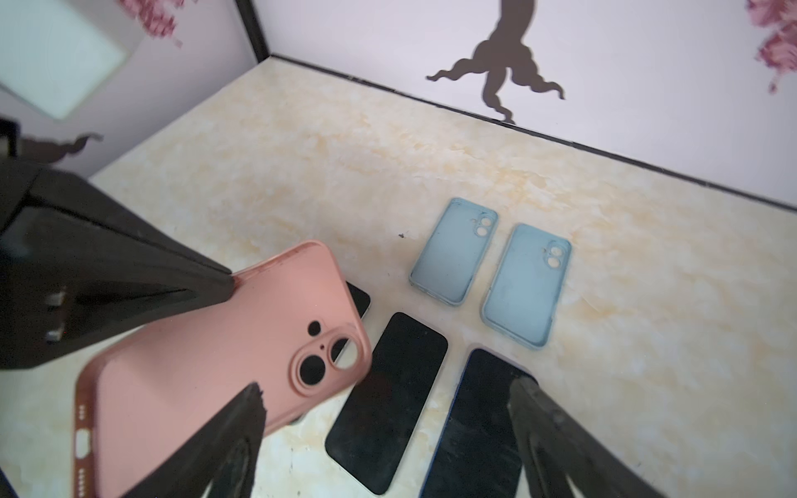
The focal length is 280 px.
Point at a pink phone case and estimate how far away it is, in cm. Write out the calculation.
Location: (156, 384)
Edges: (75, 434), (354, 307)
Apparent size = sqrt((354 - 75)^2 + (434 - 307)^2) = 307 px
Real size ≈ 15.2 cm
Distance = focal length * real size / apparent size = 280 * 15.2 / 307 = 13.9 cm
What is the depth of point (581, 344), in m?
0.306
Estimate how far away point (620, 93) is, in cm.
43.9
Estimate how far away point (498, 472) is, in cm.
24.5
